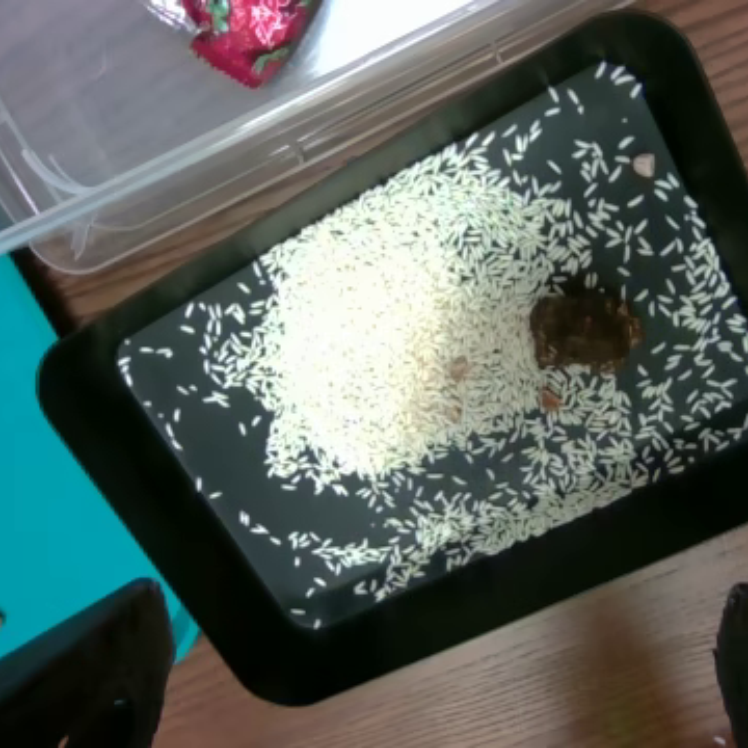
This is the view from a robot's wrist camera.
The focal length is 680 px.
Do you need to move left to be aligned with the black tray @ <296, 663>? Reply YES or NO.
YES

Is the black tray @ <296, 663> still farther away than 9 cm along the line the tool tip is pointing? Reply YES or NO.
YES

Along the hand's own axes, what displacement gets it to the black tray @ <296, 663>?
7.0 cm to the left, 18.6 cm down and 15.9 cm forward

